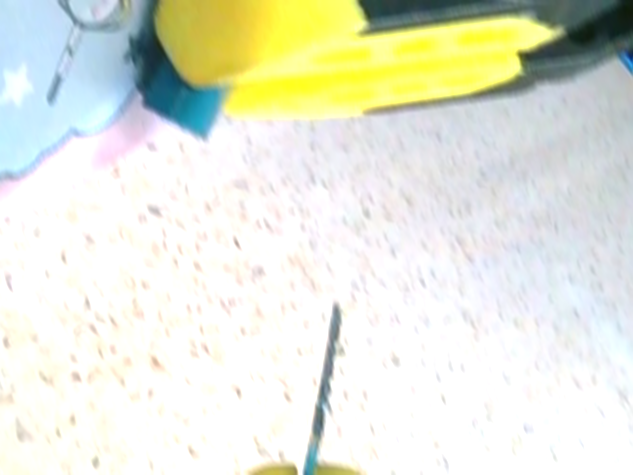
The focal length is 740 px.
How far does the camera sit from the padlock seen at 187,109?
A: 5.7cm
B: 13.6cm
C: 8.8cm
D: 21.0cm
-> B
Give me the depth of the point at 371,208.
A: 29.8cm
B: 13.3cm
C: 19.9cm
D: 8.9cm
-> A
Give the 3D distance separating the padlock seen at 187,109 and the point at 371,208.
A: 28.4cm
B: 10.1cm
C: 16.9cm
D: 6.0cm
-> C
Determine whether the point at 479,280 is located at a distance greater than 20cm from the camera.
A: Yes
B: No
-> A
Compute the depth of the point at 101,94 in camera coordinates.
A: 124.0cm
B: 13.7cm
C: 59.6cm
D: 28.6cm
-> B
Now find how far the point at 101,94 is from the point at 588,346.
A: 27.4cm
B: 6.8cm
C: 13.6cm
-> A
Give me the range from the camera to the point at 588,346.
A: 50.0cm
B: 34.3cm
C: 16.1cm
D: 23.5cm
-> B
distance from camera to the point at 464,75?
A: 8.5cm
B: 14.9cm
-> B
